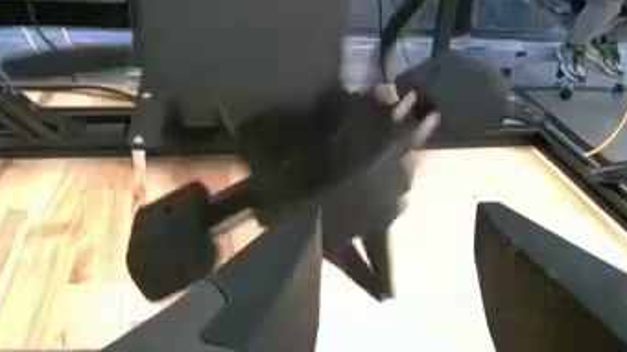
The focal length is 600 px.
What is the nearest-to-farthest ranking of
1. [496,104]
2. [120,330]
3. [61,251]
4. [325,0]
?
[325,0]
[496,104]
[120,330]
[61,251]

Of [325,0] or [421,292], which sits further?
[421,292]

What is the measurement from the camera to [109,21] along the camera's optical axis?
0.862m

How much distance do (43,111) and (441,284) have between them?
1.284ft

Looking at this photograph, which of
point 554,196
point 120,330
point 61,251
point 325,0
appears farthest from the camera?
point 554,196

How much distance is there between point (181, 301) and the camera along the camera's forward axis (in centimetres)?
6.9

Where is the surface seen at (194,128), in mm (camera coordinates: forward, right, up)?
(575, -112, 47)

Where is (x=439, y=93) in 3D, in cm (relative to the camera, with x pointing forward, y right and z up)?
(23.6, 5.1, 3.4)

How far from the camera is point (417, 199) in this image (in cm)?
53.4

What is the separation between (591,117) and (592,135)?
0.705ft

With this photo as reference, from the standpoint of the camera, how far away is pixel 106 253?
1.460 ft

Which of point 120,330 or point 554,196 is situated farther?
point 554,196

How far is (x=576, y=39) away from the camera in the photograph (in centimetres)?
269.6

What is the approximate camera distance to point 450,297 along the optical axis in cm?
42.6

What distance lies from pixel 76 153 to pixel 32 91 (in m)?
0.170

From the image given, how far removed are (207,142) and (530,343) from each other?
50.4 centimetres

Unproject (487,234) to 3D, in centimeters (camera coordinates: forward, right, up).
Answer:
(9.9, 2.9, -1.0)

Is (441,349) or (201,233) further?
(441,349)

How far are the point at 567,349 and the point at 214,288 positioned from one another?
4.3 cm

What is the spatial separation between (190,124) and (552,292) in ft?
1.710

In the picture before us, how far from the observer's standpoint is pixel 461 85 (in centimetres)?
23.8

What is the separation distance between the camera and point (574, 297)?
6.9 centimetres

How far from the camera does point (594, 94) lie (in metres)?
3.153
